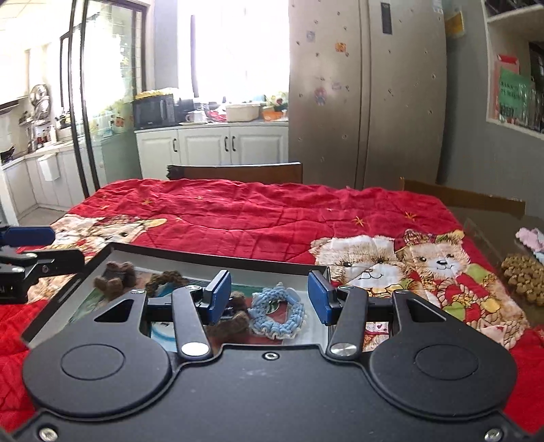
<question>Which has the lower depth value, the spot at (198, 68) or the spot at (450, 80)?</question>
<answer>the spot at (450, 80)</answer>
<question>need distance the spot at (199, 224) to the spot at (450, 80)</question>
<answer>1564 millimetres</answer>
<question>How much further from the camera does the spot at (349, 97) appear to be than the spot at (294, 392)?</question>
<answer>1157 millimetres</answer>
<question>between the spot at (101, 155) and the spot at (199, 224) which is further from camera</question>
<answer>the spot at (101, 155)</answer>
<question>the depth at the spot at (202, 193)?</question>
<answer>574 millimetres</answer>
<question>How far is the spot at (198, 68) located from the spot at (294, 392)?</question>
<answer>2547 millimetres</answer>
